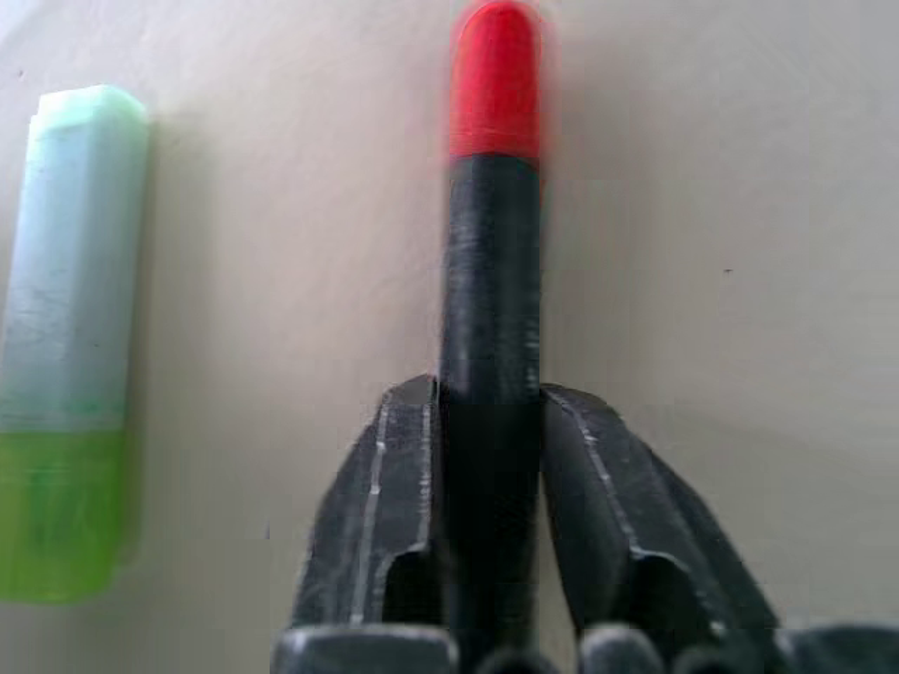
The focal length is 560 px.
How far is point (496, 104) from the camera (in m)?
0.10
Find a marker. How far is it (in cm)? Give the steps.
Pixel: (492, 301)
Endpoints: (443, 335), (538, 335)
Span in the image = 538 - 443 = 95 px
Physical span ≈ 1.6 cm
Depth = focal length × physical span / span in the image = 560 × 1.6 / 95 = 9.4 cm
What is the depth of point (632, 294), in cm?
10.5
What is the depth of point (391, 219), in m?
0.12
